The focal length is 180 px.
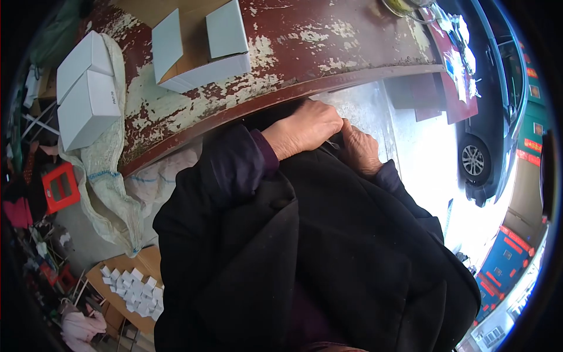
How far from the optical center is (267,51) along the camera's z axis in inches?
9.06

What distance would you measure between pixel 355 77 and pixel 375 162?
152 millimetres

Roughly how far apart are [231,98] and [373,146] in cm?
26.6

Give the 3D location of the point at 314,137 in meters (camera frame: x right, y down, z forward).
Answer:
(0.051, -0.053, 0.245)

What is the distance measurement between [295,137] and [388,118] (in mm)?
1140

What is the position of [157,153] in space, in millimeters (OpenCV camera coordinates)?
(-188, -34, 236)

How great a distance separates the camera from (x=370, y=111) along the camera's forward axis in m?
0.976

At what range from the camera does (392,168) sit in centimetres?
28.4

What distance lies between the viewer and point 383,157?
105.8 cm

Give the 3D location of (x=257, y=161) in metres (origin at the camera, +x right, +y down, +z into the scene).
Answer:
(-0.024, -0.016, 0.211)

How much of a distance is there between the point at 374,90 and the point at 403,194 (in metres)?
0.980

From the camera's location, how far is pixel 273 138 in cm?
23.2

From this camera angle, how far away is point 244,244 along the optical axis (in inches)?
5.80

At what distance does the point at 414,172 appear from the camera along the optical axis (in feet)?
3.995

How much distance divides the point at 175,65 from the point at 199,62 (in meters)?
0.043

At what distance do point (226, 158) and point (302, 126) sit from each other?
0.109 metres

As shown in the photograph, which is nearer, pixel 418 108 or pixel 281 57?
pixel 281 57

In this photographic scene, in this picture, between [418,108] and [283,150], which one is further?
[418,108]

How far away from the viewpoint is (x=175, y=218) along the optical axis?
0.201 meters

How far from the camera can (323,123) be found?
249mm
